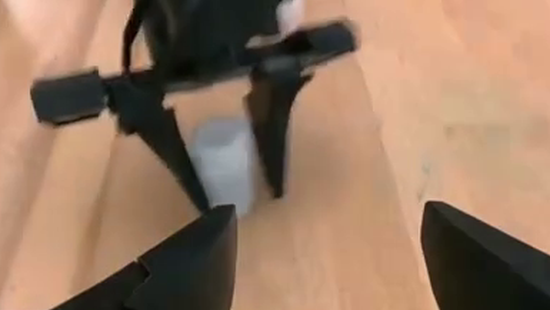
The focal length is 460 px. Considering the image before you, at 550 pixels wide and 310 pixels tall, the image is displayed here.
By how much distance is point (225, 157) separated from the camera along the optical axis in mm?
255

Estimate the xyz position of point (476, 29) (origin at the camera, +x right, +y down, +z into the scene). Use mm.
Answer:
(180, -112, 403)

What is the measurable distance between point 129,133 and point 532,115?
27.9cm

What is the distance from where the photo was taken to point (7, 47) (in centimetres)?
41.4

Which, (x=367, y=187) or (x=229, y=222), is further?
(x=367, y=187)

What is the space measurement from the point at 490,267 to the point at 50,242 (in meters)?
0.269

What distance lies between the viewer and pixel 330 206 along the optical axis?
289 mm

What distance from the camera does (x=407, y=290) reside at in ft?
0.821

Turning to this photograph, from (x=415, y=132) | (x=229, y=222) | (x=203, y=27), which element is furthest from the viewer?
(x=415, y=132)

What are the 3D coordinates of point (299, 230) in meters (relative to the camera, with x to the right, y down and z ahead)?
(0.015, 0.045, 0.278)

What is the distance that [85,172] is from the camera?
0.315 metres

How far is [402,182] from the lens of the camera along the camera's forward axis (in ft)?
0.977

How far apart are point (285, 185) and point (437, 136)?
0.120m

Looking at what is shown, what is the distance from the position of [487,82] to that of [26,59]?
0.387 m

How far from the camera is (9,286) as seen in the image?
0.863 ft

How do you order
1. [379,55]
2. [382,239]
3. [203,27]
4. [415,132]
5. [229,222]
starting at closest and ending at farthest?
[229,222] → [203,27] → [382,239] → [415,132] → [379,55]

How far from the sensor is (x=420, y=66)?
37.3 cm

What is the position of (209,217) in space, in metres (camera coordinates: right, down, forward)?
(-0.014, 0.013, 0.098)

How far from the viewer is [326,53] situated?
25.8 centimetres

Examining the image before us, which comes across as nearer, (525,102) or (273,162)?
(273,162)

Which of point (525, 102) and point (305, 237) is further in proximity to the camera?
point (525, 102)

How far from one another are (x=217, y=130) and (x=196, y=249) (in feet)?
0.615

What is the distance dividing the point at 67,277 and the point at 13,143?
129 millimetres
